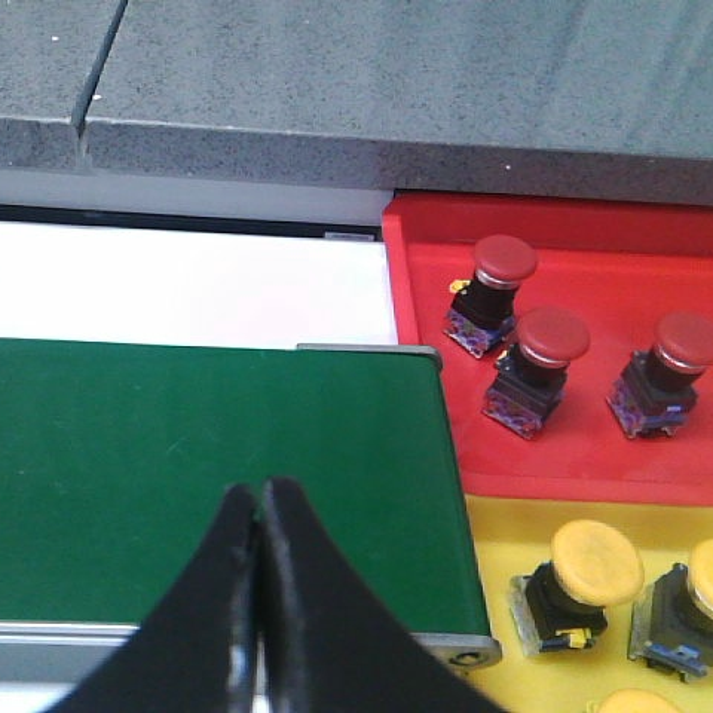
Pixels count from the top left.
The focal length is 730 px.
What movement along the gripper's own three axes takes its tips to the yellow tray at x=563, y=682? right 13.9 cm, down 20.0 cm and forward 17.0 cm
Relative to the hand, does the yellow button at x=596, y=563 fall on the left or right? right
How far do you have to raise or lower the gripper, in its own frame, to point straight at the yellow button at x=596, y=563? down 12.4 cm
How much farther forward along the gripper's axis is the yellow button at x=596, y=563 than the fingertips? ~15.7 cm
